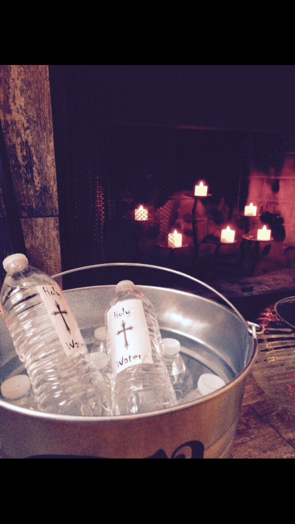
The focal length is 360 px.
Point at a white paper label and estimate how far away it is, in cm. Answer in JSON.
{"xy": [128, 335], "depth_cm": 43.1}
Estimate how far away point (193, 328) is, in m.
0.554
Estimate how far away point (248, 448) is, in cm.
50.3
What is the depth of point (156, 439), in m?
0.295
